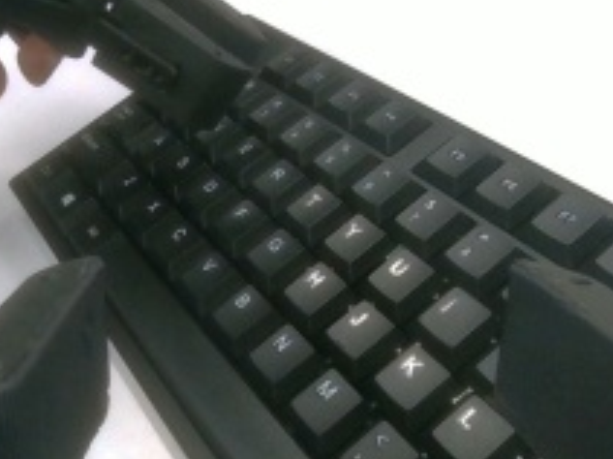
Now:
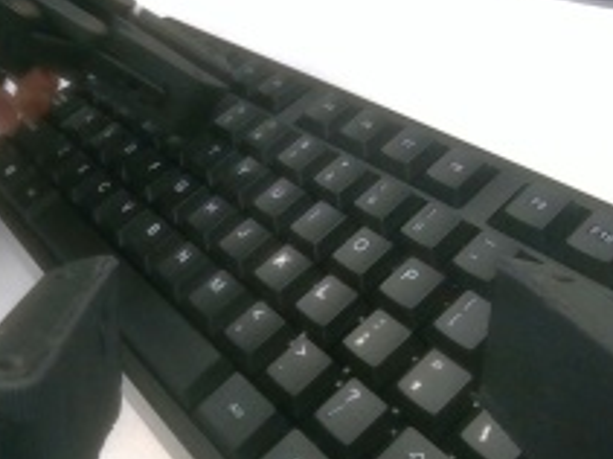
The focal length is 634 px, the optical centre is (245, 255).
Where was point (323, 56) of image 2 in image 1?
[435, 72]
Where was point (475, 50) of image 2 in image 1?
out of view
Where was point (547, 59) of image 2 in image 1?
out of view
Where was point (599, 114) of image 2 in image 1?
out of view
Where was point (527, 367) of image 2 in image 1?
on the gripper
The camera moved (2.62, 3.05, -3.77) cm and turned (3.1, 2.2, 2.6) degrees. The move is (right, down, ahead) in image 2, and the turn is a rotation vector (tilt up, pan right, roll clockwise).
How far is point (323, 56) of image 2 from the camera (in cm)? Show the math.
Same point in image 1: (435, 72)
Lens distortion: small
Without the rotation = (435, 72) rotated by (-3.1, -2.2, -2.6) degrees = (399, 103)
Disparity in x = 399 - 323 = 76 px
Pixels from centre = 399 - 245 = 154 px
Depth = (focal length × move right - pixels from centre × move ahead) / disparity = (634 × 2.62 - 154 × (-3.77)) / 76 = (1661.08 - (-580.58)) / 76 = 2241.66 / 76 = 29.5 cm
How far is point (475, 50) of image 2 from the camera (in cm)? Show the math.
Same point in image 1: out of view, so can't triangulate
Estimated depth ≈ 26.6 cm
